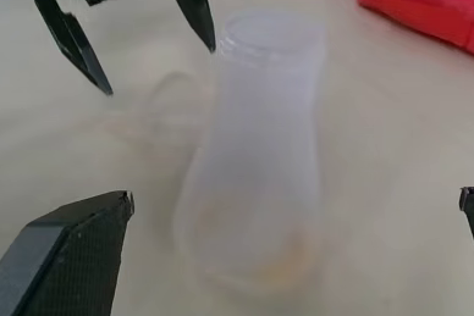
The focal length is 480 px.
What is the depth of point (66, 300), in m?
0.070
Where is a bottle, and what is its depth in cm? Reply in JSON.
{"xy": [263, 82], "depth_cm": 21.9}
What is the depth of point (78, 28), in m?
0.310
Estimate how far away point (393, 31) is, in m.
0.604
